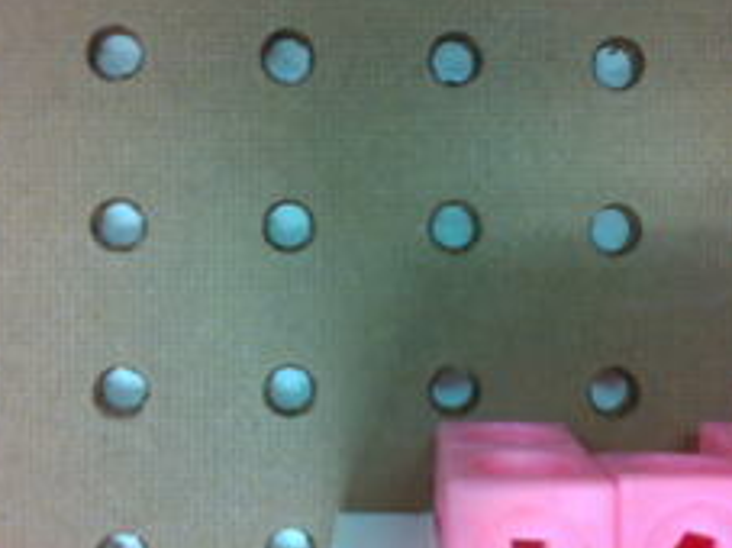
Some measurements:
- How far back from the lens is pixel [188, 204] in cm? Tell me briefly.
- In camera coordinates, pixel [188, 204] has a depth of 15.1 cm.
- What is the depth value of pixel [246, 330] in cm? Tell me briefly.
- The distance between the lens and pixel [246, 330] is 15.2 cm.
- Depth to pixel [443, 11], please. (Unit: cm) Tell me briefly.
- Pixel [443, 11] appears at a camera distance of 15.1 cm.
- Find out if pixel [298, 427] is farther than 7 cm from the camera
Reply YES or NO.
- YES
